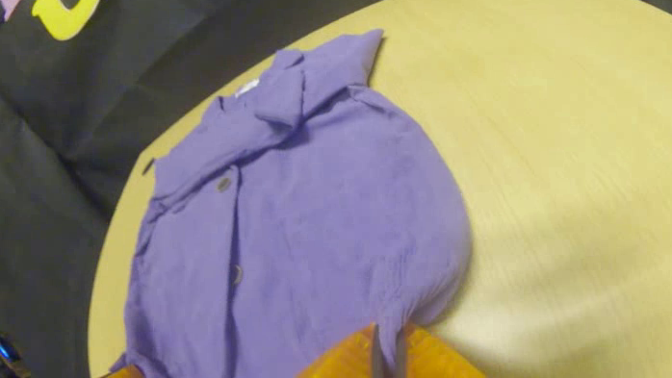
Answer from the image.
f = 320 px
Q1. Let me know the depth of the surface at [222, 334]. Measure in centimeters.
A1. 20.7 cm.

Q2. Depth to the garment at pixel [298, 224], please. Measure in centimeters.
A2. 24.1 cm.

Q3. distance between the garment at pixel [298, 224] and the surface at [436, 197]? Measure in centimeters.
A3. 11.0 cm.

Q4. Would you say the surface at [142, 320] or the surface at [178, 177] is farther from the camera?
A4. The surface at [178, 177].

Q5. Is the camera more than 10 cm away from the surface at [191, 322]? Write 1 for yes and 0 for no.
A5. 1

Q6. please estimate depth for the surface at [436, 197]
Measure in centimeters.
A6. 18.7 cm.

